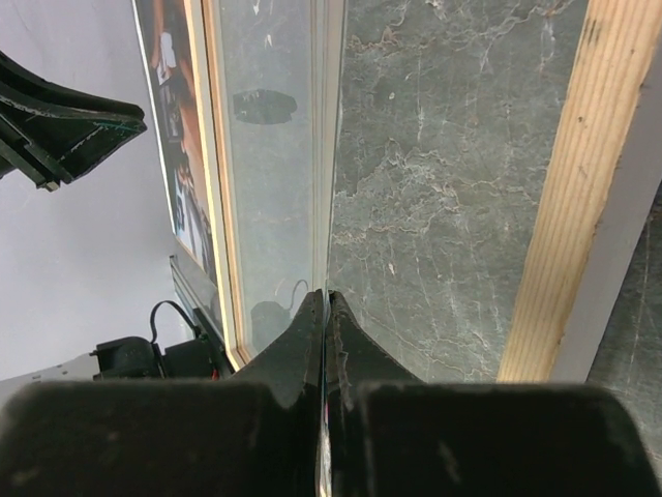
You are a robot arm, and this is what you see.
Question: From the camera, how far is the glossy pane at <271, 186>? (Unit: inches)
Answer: That's 12 inches.

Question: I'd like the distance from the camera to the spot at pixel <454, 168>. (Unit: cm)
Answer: Roughly 16 centimetres from the viewpoint.

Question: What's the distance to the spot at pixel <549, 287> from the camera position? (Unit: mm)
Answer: The depth is 116 millimetres.

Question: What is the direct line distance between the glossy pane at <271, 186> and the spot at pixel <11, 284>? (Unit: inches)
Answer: Approximately 27 inches.

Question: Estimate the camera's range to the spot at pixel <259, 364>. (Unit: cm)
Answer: 8 centimetres.

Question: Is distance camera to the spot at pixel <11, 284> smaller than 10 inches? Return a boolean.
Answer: False

